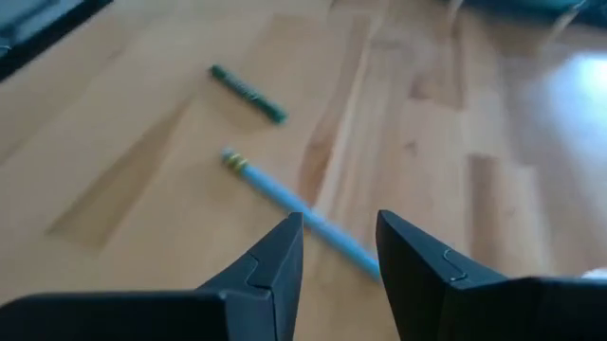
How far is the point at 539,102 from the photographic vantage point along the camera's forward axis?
0.25 meters

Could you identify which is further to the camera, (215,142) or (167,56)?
(167,56)

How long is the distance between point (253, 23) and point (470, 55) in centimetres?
20.1

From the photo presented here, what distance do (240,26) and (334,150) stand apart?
158 mm

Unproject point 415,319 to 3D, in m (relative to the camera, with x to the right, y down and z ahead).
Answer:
(0.026, 0.035, 0.073)

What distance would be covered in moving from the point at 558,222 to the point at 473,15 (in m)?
0.25

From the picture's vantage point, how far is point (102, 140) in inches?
7.34

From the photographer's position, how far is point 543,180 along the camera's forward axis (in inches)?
7.90

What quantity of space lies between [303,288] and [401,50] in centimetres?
22.5

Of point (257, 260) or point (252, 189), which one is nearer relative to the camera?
point (257, 260)

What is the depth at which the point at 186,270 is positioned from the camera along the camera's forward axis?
14.7 centimetres

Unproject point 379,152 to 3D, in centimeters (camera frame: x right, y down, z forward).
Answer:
(4.8, -1.3, 20.2)

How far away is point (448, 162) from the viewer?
202mm

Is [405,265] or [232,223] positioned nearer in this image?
[405,265]

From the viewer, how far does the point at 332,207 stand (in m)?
0.17

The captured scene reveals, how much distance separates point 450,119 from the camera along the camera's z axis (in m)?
0.23

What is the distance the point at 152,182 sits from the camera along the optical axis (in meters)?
0.17

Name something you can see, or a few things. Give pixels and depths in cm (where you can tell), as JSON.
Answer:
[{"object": "light-blue pencil", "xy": [295, 206]}, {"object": "green pencil", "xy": [246, 92], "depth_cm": 21.9}]
